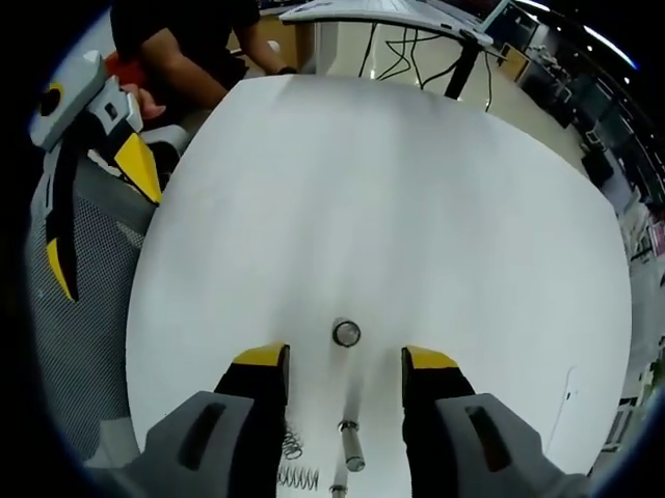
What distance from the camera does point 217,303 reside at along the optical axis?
165mm

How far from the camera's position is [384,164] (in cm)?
21.7

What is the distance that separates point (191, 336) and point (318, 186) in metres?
0.186

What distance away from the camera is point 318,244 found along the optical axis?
186mm

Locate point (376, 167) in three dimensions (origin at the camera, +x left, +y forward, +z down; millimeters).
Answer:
(-37, 215, -89)

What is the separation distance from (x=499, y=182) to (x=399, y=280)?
8.00 inches

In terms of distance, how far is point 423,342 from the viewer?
16.2 cm

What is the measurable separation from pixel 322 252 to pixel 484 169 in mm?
235

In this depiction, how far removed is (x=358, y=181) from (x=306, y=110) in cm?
13.9

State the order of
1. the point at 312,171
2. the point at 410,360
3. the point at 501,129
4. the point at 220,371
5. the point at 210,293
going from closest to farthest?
the point at 410,360
the point at 220,371
the point at 210,293
the point at 312,171
the point at 501,129

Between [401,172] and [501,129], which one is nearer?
[401,172]

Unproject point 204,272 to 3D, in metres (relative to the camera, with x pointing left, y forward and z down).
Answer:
(0.125, 0.173, 0.017)

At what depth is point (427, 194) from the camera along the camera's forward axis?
0.208 metres

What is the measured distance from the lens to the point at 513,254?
0.192 m

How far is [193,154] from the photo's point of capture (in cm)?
21.8

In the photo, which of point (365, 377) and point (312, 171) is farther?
point (312, 171)

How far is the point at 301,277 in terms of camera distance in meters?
0.176
